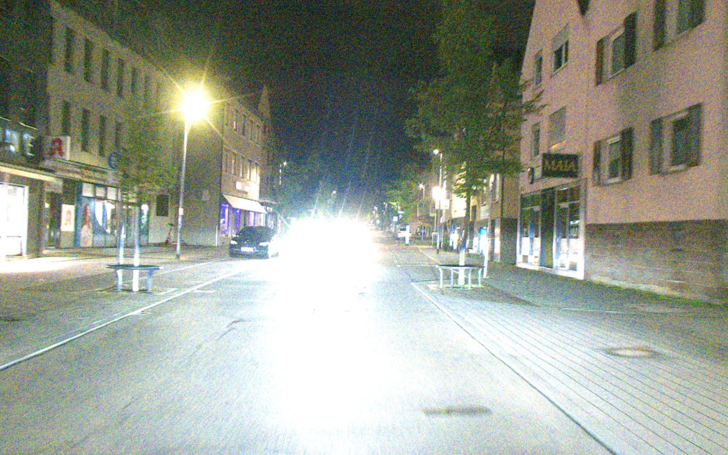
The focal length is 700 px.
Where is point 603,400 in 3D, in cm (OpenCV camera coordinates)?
(219, 152, 640)

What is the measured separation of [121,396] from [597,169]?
17298mm

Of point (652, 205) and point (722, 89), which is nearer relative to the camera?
point (722, 89)

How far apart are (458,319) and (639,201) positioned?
7.92m

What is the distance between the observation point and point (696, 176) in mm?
14855

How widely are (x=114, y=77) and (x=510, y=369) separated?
31009 millimetres

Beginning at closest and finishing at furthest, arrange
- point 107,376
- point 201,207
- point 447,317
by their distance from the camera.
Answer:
point 107,376, point 447,317, point 201,207

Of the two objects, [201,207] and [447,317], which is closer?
[447,317]

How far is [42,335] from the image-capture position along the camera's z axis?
31.6ft

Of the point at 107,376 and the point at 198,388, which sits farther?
the point at 107,376

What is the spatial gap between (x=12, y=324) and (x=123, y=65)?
90.9ft

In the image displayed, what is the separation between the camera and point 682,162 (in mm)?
15940

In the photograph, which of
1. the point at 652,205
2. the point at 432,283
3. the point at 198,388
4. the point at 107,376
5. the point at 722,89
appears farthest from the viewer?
the point at 432,283

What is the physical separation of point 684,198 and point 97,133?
26.3 metres

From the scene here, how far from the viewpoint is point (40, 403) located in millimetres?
6182

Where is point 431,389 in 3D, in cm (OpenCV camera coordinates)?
(68, 156, 707)

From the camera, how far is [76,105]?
101 feet

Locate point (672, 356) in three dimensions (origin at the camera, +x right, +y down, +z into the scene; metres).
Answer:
(3.72, 1.49, 8.43)

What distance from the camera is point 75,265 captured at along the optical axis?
23.6 meters

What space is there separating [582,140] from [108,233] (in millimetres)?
23490

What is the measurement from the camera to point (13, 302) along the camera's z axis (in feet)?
43.3

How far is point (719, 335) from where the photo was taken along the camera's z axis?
9.96 metres

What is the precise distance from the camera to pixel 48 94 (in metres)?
25.4
